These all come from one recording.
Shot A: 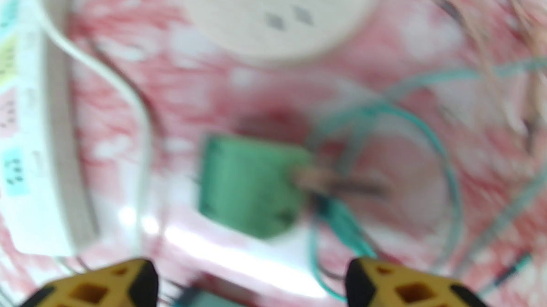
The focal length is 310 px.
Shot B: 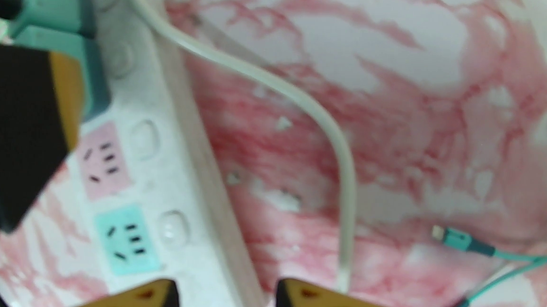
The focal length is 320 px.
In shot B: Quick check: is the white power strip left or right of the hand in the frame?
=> left
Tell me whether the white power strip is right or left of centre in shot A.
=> left
